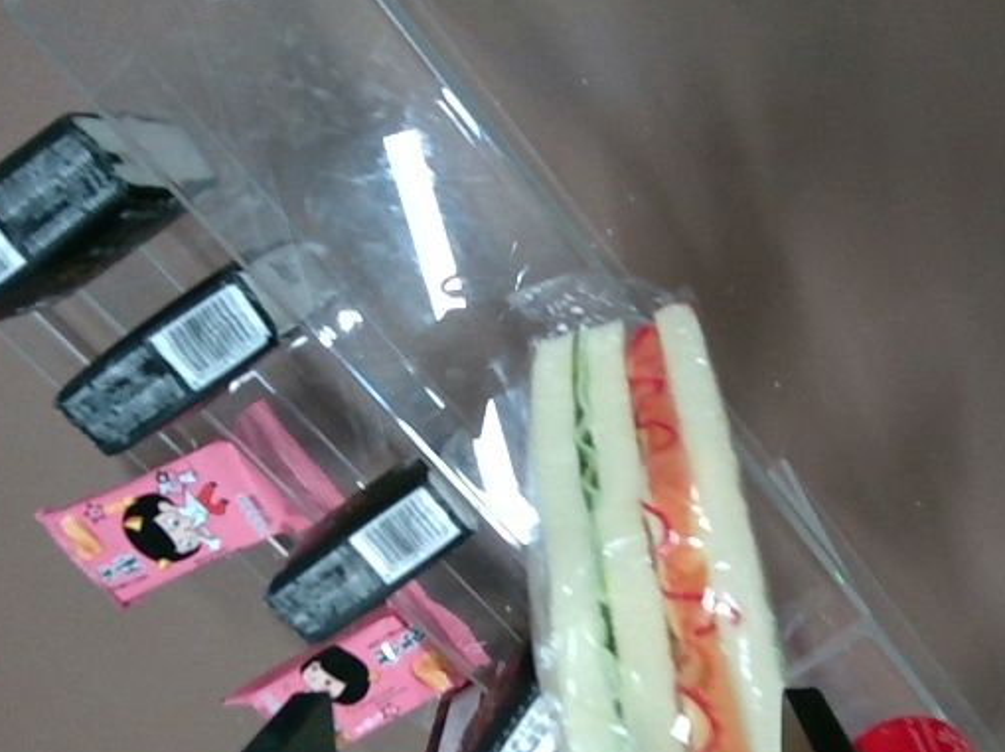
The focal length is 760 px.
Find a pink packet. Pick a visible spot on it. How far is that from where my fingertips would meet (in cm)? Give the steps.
Where the fingertips would meet: at (565, 696), depth ~ 15.5 cm
Pink packet: at (206, 504), depth ~ 32.6 cm
Forward = object depth - fingertip depth = 32.6 - 15.5 = 17.1 cm
Right of the fingertips ~ -16.6 cm
Down from the fingertips ~ -2.4 cm
Total distance = sqrt(forward**2 + right**2 + down**2) = sqrt(17.1**2 + (-16.6)**2 + (-2.4)**2) = 24.0 cm
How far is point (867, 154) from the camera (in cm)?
34.1
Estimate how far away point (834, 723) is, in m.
0.123
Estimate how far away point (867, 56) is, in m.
0.327
